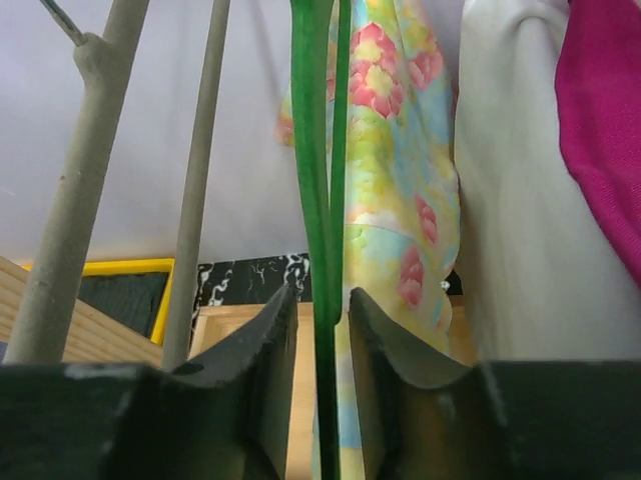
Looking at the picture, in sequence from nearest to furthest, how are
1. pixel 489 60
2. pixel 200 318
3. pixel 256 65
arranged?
1. pixel 489 60
2. pixel 256 65
3. pixel 200 318

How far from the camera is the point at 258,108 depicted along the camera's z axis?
40.0 cm

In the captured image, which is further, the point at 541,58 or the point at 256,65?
the point at 256,65

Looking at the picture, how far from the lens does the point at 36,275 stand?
96 millimetres

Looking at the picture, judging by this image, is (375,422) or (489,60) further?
(489,60)

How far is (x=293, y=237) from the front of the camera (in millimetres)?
612

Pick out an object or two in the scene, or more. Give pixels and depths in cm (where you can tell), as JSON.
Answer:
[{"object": "green hanger", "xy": [315, 150]}, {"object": "magenta skirt", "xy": [606, 120], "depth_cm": 11.9}, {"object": "floral skirt", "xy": [391, 150]}]

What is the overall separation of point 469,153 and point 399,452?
0.239 meters

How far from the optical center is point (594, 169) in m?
0.113

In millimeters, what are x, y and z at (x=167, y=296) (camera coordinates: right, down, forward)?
(-236, 79, 590)

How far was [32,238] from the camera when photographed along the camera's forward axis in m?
0.609

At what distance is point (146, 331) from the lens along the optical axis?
1.862 ft

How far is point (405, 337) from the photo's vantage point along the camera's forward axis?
0.094 meters

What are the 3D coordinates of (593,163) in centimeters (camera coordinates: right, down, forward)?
(7.9, -2.4, 11.4)

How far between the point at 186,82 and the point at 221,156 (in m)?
0.100

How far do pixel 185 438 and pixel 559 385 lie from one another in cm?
4.0

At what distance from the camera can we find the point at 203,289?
2.154ft
